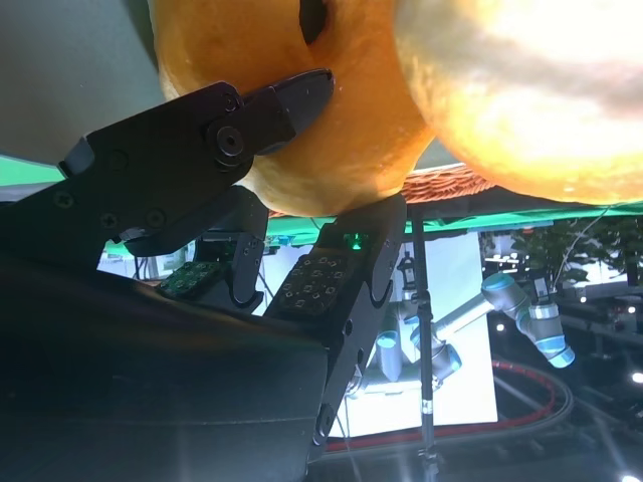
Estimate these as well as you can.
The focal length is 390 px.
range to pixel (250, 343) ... 6.5 centimetres
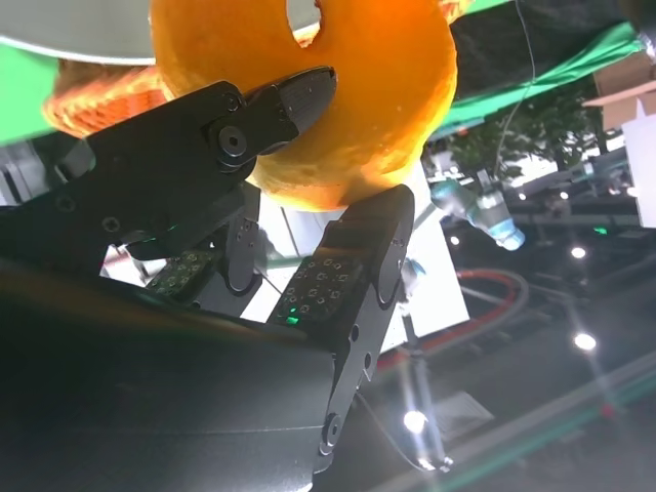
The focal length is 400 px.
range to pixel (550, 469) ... 231.5 centimetres
